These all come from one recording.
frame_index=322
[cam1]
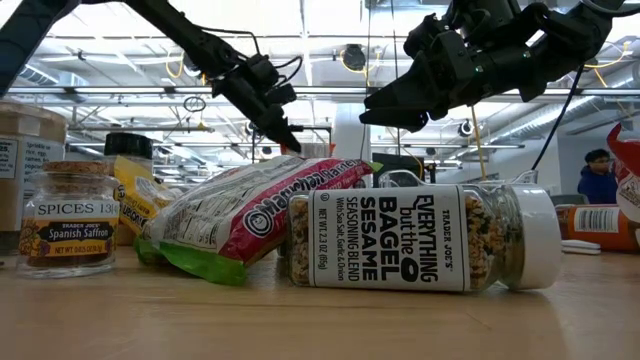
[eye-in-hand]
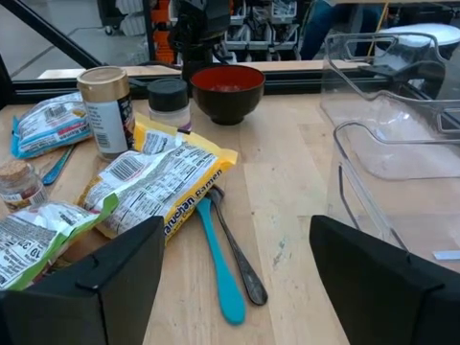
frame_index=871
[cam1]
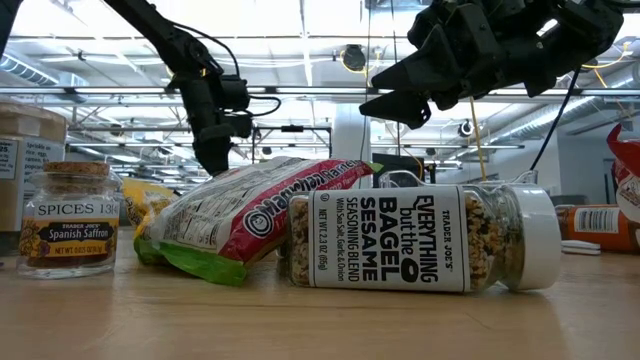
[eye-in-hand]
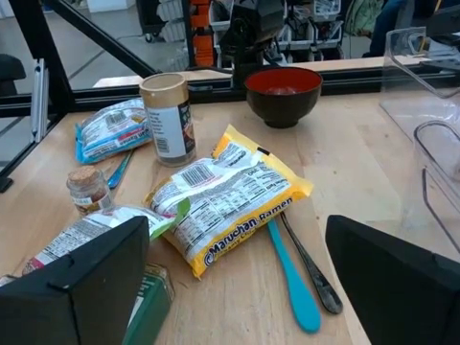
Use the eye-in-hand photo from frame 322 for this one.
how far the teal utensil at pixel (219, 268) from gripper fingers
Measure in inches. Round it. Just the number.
7
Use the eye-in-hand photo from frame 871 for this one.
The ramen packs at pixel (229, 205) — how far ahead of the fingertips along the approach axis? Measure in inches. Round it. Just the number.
6
